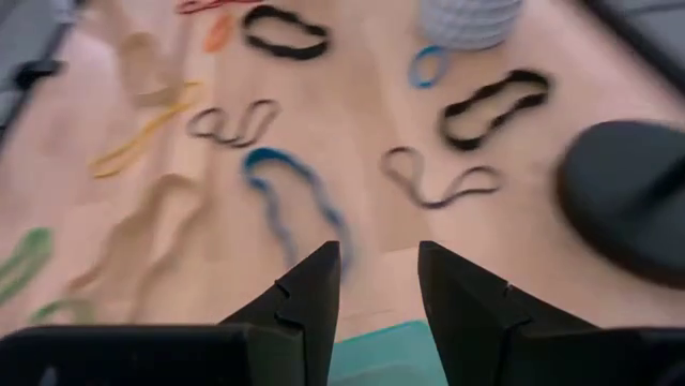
> From the wrist camera view, is the shallow teal tray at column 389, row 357 on the gripper's left side? Write 1 for yes and 0 for no.
0
> Determine if the end effector, advanced 7 centimeters along its pointing direction, would still be short of the shallow teal tray. Write 1 for yes and 0 for no.
1
